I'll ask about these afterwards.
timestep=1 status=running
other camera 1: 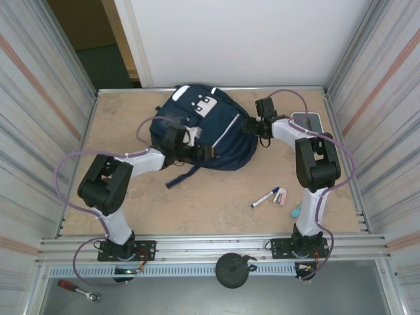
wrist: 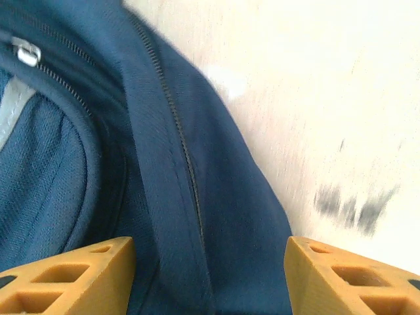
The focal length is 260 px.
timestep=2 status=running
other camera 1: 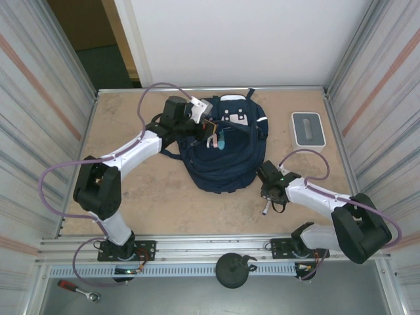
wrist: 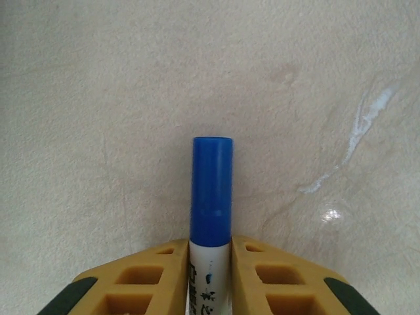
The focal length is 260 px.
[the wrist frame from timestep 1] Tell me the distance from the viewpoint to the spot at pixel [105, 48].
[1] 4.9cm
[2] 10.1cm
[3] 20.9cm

[2] 10.1cm

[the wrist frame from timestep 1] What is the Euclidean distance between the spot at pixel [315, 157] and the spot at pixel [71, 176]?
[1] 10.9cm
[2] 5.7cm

[1] 10.9cm

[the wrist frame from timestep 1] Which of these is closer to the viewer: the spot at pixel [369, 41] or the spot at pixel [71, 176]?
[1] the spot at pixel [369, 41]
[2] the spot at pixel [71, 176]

[2] the spot at pixel [71, 176]

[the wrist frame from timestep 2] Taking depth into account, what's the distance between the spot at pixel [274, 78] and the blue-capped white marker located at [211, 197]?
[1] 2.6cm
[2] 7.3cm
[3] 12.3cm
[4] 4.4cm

[4] 4.4cm

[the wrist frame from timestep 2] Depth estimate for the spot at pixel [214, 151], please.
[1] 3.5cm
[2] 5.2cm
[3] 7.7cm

[3] 7.7cm

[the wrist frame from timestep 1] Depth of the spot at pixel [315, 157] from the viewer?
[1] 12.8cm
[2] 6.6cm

[1] 12.8cm

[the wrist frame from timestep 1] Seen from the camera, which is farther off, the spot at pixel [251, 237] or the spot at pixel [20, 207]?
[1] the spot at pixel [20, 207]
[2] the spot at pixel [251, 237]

[2] the spot at pixel [251, 237]

